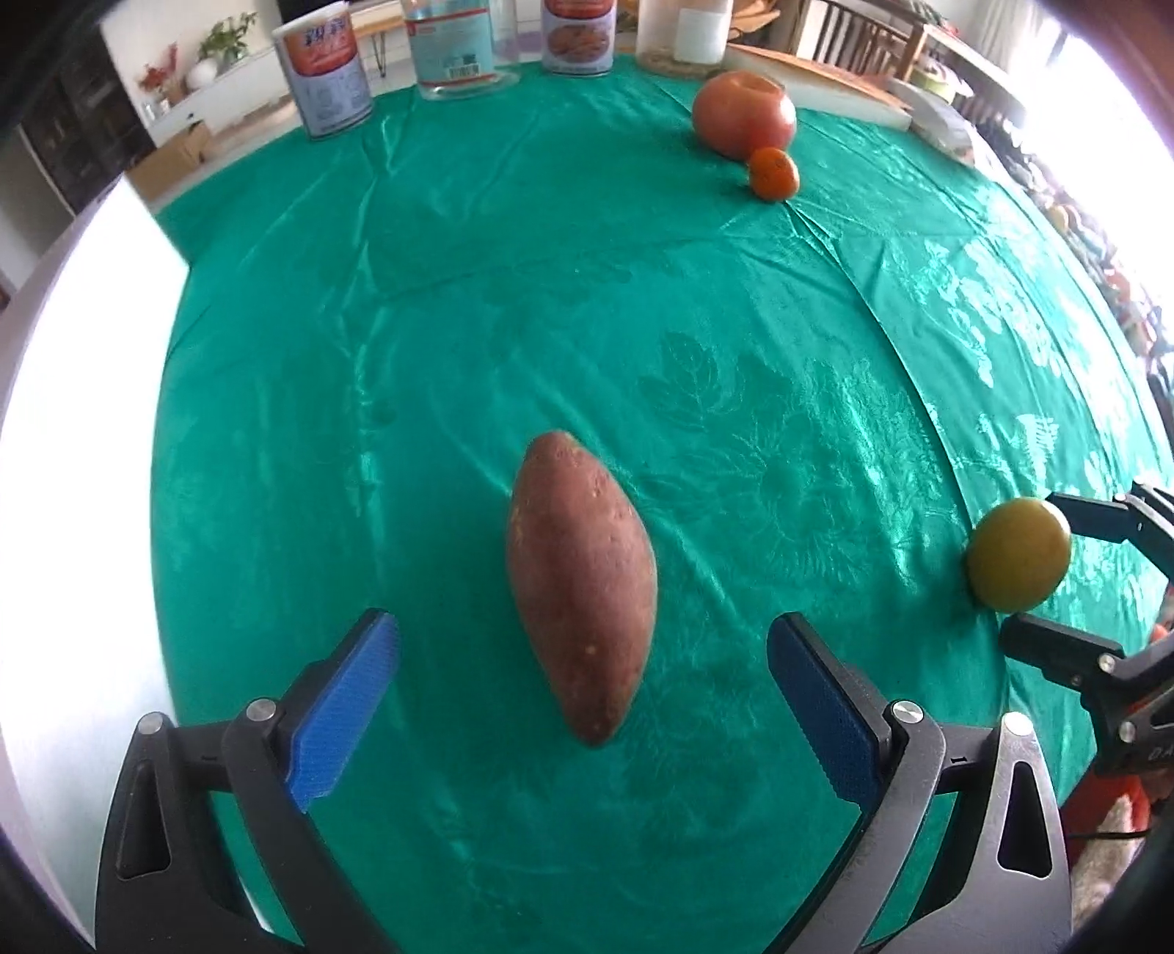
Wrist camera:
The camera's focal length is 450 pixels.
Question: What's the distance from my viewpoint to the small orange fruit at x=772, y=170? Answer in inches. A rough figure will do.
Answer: ~7 in

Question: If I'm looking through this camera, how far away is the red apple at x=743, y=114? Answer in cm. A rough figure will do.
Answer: ~19 cm

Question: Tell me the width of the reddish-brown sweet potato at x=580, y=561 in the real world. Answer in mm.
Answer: ~37 mm

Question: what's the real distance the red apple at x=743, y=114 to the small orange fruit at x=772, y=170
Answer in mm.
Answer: ~46 mm

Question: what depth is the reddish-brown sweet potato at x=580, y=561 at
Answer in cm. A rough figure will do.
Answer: ~11 cm

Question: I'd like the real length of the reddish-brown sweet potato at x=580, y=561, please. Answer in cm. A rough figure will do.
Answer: ~8 cm

